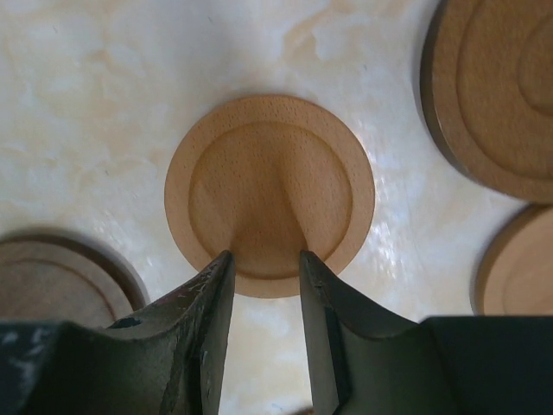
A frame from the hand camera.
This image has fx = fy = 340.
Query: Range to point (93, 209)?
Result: Around 6.0 in.
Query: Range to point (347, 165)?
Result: Around 5.6 in.
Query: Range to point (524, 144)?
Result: Around 5.3 in.
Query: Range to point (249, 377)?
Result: Around 7.1 in.
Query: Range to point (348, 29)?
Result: Around 5.1 in.
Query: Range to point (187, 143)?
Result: Around 5.5 in.
